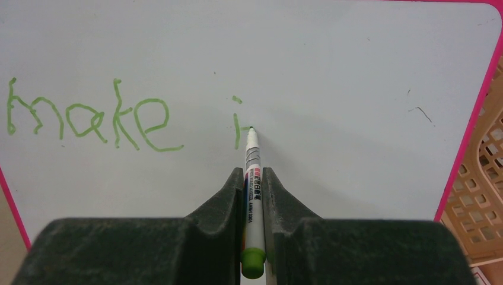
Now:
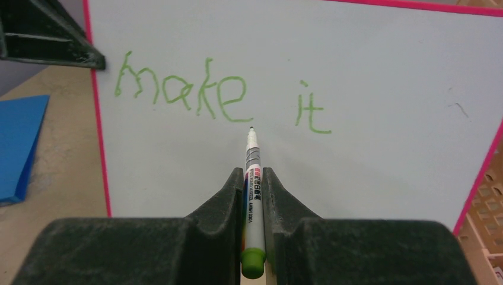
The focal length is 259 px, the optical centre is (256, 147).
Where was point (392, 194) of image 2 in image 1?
[356, 212]
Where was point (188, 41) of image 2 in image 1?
[86, 60]
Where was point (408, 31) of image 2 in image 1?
[353, 26]
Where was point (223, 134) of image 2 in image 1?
[152, 166]
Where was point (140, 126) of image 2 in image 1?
[50, 166]
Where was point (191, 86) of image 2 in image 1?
[102, 114]
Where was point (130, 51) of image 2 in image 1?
[14, 78]
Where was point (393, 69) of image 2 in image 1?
[341, 74]
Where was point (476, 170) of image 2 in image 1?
[444, 179]
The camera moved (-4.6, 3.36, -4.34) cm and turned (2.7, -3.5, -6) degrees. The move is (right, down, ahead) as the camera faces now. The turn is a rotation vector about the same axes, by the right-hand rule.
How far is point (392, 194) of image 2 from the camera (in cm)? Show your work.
Match in image 1: (356, 212)
Lens distortion: small
Corrected for the turn = (356, 212) rotated by (-2.7, 3.5, 6) degrees = (368, 238)
Parallax in y = 238 − 194 = 44 px
Pixels from centre = 238 − 147 = 91 px
Depth = (focal length × move down − pixels from centre × move ahead) / parallax = (259 × 3.36 − 91 × (-4.34)) / 44 = (870.24 − (-394.94)) / 44 = 1265.18 / 44 = 28.8 cm
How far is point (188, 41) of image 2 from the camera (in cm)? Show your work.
Match in image 1: (86, 60)
Lens distortion: small
Corrected for the turn = (86, 60) rotated by (-2.7, 3.5, 6) degrees = (119, 61)
Parallax in x = 119 − 188 = -69 px
Pixels from centre = 119 − 256 = -137 px
Depth = (focal length × move right − pixels from centre × move ahead) / parallax = (259 × (-4.6) − (-137) × (-4.34)) / (-69) = (-1191.4 − 594.58) / (-69) = -1785.98 / (-69) = 25.9 cm
